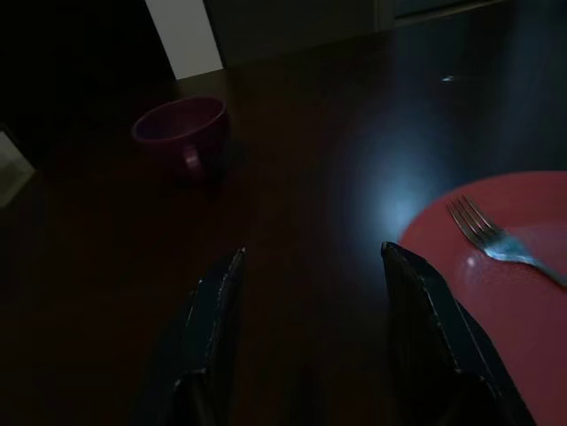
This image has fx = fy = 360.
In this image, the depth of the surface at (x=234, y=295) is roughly 8.8 centimetres.
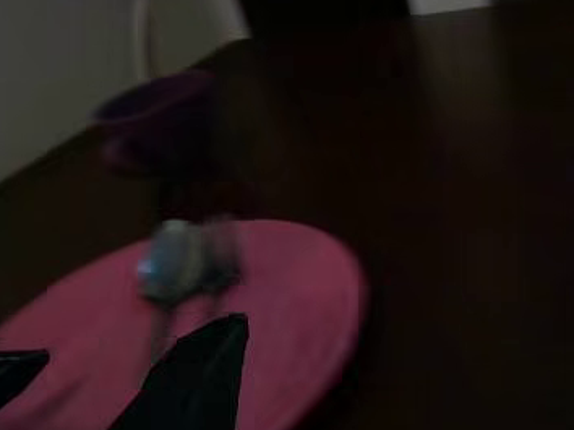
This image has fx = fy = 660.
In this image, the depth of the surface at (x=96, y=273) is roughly 39.4 centimetres.
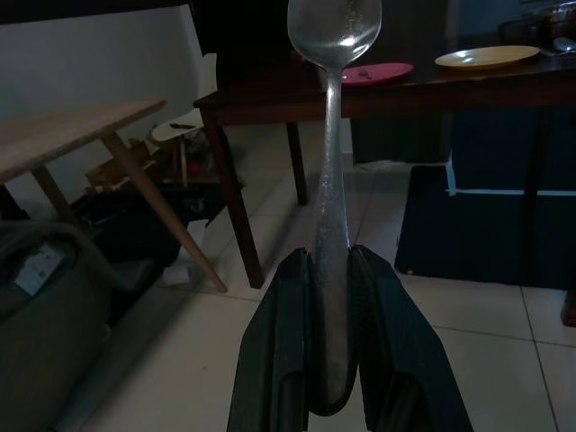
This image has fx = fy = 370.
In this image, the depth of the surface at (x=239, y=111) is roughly 93.9 centimetres.
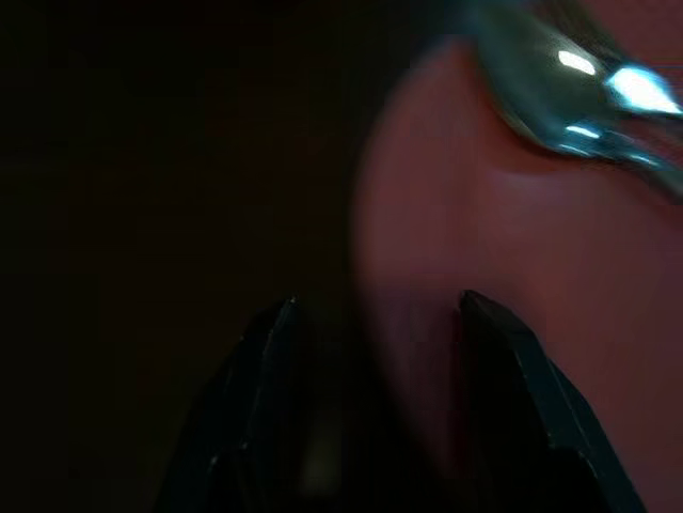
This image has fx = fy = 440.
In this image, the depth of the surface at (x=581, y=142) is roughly 12.1 centimetres.
